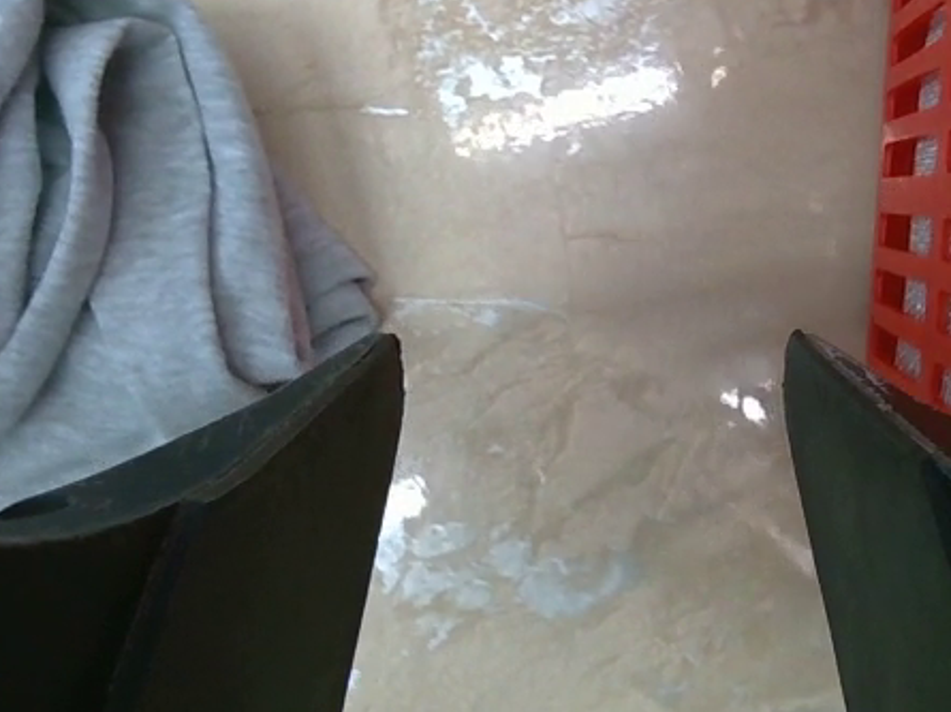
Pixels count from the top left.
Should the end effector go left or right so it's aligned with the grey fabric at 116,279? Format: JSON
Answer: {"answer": "left"}
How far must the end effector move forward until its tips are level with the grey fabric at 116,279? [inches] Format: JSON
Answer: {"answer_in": 1.5}
